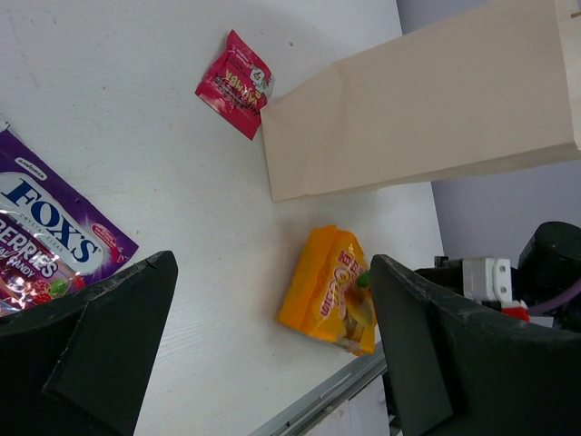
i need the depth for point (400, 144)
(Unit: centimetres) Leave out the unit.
33.6
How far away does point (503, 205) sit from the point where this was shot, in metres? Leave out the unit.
0.760
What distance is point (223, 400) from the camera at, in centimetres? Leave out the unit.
37.9
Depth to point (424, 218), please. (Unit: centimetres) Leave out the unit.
75.3
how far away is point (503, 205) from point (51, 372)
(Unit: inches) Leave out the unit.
34.0
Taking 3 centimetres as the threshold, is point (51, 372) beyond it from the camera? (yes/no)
yes
